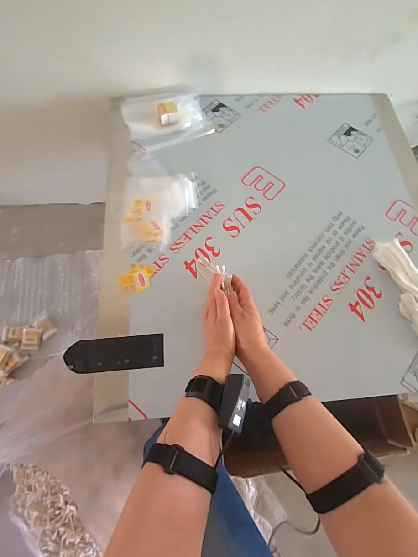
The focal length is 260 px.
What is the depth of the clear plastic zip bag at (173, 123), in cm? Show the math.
Opposite edges: (128, 129), (200, 107)
Actual size ≈ 19.5 cm
Apparent size = sqrt((200 - 128)^2 + (129 - 107)^2) = 75 px
Depth = focal length * actual size / apparent size = 260 * 19.5 / 75 = 67.6 cm
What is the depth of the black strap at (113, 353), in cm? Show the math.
Opposite edges: (63, 358), (163, 350)
Actual size ≈ 18.9 cm
Apparent size = sqrt((163 - 63)^2 + (358 - 350)^2) = 100 px
Depth = focal length * actual size / apparent size = 260 * 18.9 / 100 = 49.1 cm
